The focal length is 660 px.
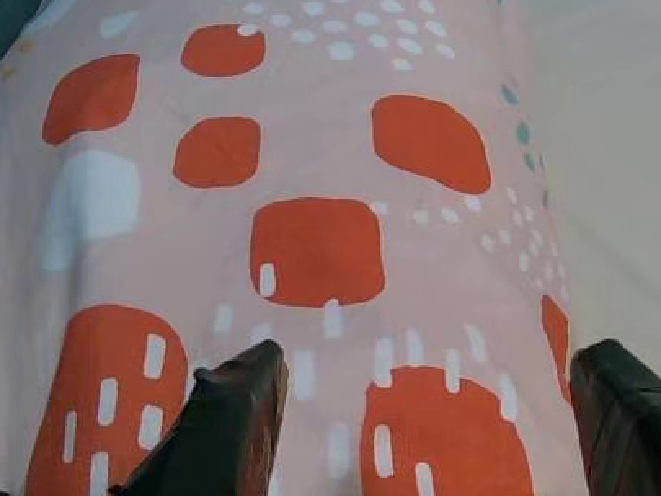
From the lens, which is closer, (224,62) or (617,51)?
(224,62)

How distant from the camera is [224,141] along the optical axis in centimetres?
29.7

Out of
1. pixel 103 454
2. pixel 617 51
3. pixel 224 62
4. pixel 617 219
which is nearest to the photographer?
pixel 103 454

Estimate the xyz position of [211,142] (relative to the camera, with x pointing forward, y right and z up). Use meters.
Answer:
(0.296, -0.052, 0.046)

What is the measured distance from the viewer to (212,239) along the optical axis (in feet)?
0.857

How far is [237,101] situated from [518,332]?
0.167 m

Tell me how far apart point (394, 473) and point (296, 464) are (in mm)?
31

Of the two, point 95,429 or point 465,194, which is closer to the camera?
point 95,429

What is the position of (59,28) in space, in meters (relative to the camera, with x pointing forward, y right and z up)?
(0.376, -0.149, 0.121)

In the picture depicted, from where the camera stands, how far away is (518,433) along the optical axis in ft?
0.711

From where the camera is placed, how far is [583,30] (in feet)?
1.937

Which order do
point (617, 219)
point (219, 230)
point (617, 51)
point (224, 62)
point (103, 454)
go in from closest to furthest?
1. point (103, 454)
2. point (219, 230)
3. point (224, 62)
4. point (617, 219)
5. point (617, 51)

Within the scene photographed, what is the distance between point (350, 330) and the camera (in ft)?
0.768

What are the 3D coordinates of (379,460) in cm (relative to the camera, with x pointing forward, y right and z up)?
(20.6, 1.6, -6.8)

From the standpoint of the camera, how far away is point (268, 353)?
10.4cm

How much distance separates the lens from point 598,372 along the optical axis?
0.091m

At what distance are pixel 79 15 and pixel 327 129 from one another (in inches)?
6.92

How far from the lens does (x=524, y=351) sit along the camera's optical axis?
24.6 cm

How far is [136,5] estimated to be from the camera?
0.373m

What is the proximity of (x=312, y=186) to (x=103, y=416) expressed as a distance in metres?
0.124

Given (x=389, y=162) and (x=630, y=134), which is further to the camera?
(x=630, y=134)

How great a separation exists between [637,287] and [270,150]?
256mm

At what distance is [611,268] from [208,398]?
38.7 cm
